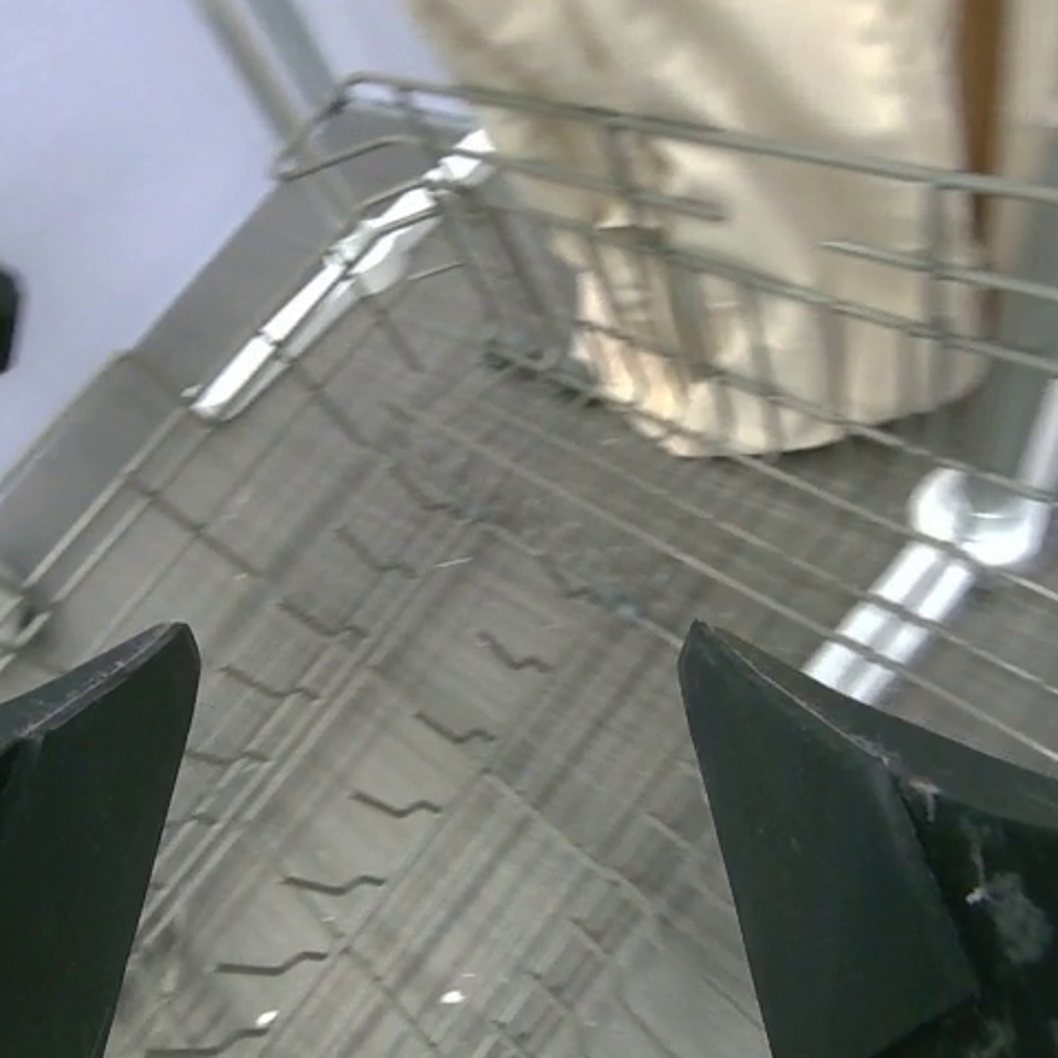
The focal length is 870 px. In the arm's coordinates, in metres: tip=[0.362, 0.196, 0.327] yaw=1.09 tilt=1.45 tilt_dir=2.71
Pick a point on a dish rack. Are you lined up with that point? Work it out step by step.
Dish rack: at (439, 843)
Spot straight below the gripper: (694, 918)
Error right in the image: about -0.128 m
Error up in the image: about 0.046 m
Image right, in the arm's axes = (cos(yaw), sin(yaw)) = (cos(1.09), sin(1.09)) = (0.462, 0.887)
Image up, in the arm's axes = (-sin(yaw), cos(yaw)) = (-0.887, 0.462)
Move = error right * image right + error up * image up = -0.128 * (0.462, 0.887) + 0.046 * (-0.887, 0.462) = (-0.100, -0.092) m
New position = tip + move = (0.362, 0.196) + (-0.100, -0.092) = (0.262, 0.104) m
Length of the move = sqrt((-0.100)^2 + (-0.092)^2) = 0.136 m
Lined up (within 0.02 m)? 0.136 >= 0.02, so no
